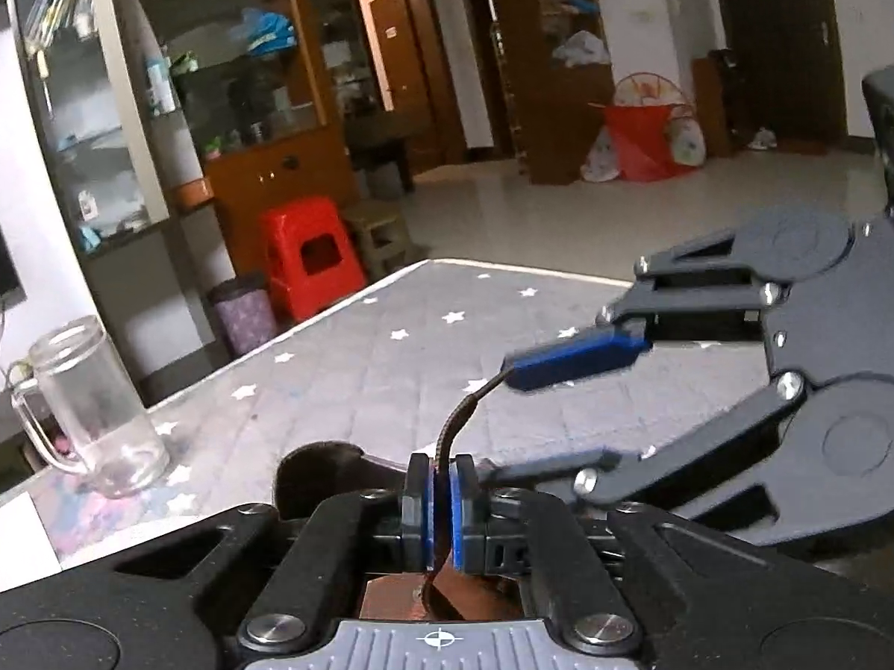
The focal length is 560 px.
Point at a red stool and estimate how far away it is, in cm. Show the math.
Location: (316, 269)
Edge pixels: (269, 272), (349, 239)
Apparent span = √((349 - 269)² + (272 - 239)²) = 87 px
True span ≈ 35.3 cm
Distance = focal length × true span / apparent span = 560 × 35.3 / 87 = 227.2 cm
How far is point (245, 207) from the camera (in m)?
2.191
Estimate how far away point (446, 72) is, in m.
4.472
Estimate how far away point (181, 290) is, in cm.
203.8
